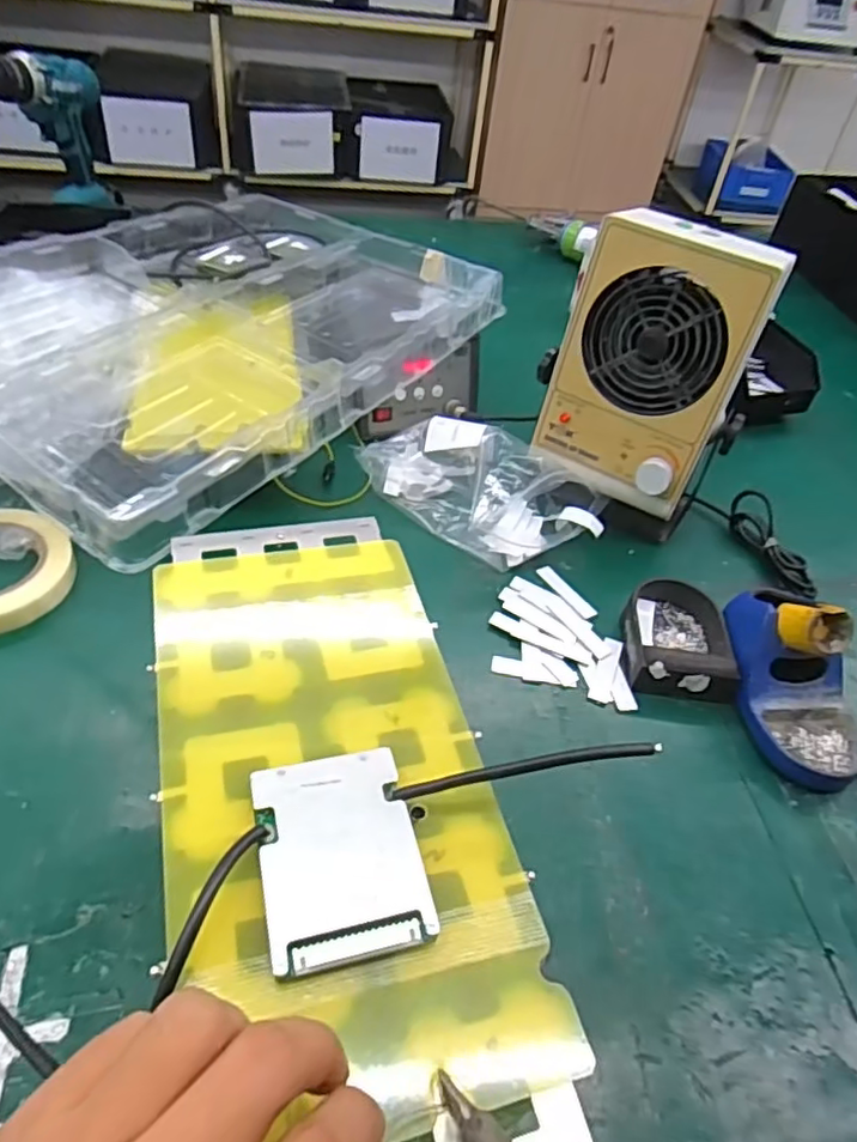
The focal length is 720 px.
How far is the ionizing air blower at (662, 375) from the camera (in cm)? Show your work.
Endpoints: (742, 237), (618, 513)
Actual size ≈ 25.9 cm
Size in pixels = √((742 − 618)² + (513 − 237)²) = 303 px
Distance = focal length × actual size ÷ size in pixels = 720 × 25.9 ÷ 303 = 61.5 cm
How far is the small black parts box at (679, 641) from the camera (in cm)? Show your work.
Endpoints: (679, 581), (680, 697)
Actual size ≈ 9.3 cm
Size in pixels = √((680 − 679)² + (697 − 581)²) = 116 px
Distance = focal length × actual size ÷ size in pixels = 720 × 9.3 ÷ 116 = 57.7 cm
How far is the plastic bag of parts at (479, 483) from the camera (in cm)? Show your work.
Endpoints: (357, 456), (602, 532)
Actual size ≈ 23.1 cm
Size in pixels = √((602 − 357)² + (532 − 456)²) = 257 px
Distance = focal length × actual size ÷ size in pixels = 720 × 23.1 ÷ 257 = 64.7 cm
